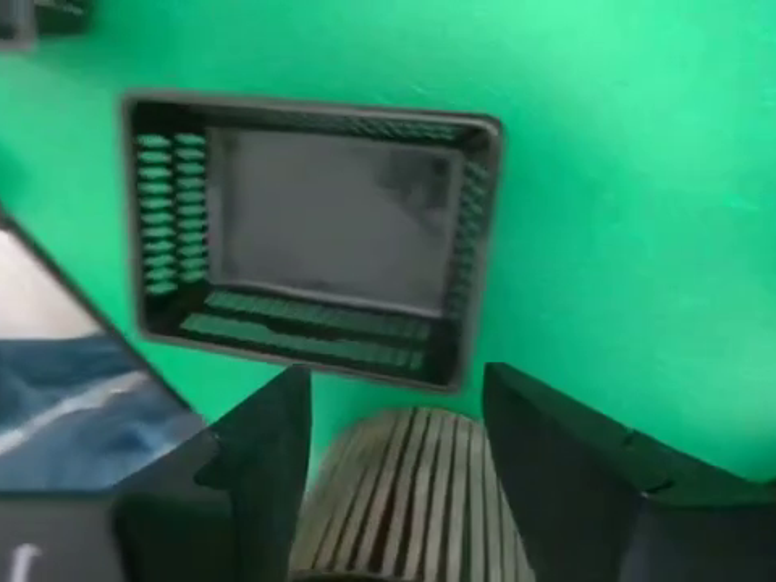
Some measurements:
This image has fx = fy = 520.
(1) I need to know whether the black basket at column 309, row 207 is less than 70 mm from the hand's fingertips.
Solution: No.
